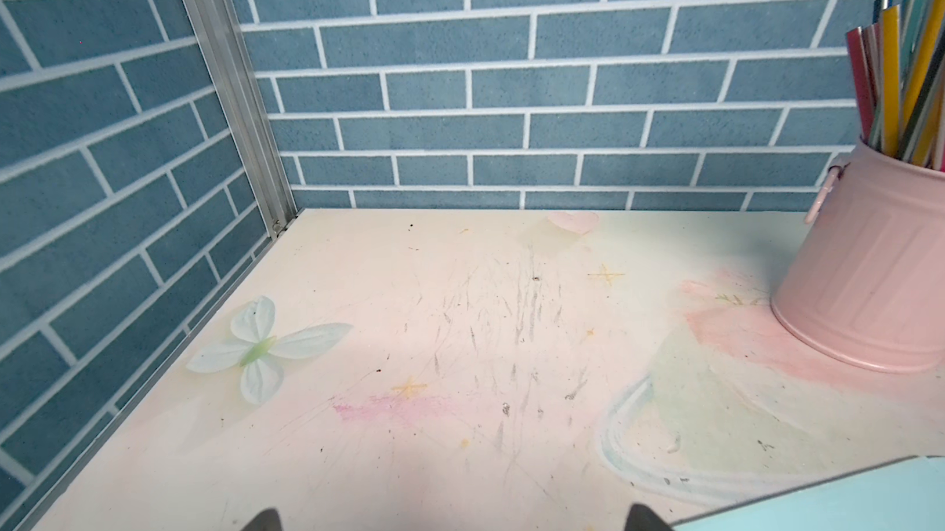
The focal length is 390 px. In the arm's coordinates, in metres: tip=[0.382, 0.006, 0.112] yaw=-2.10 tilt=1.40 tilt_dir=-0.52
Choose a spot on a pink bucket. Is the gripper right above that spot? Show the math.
Pink bucket: at (908, 259)
Going straight down, the gripper lands: below the image
Gap right in the image: about 0.256 m
Gap up in the image: about 0.137 m
Image right, in the arm's axes = (cos(yaw), sin(yaw)) = (cos(-2.10), sin(-2.10)) = (-0.505, -0.863)
Image up, in the arm's axes = (-sin(yaw), cos(yaw)) = (0.863, -0.505)
Move = gap right * image right + gap up * image up = 0.256 * (-0.505, -0.863) + 0.137 * (0.863, -0.505) = (-0.011, -0.290) m
New position = tip + move = (0.382, 0.006) + (-0.011, -0.290) = (0.371, -0.284) m
Distance to move = sqrt((-0.011)^2 + (-0.290)^2) = 0.290 m
Lined up (within 0.02 m)? 0.290 >= 0.02, so no
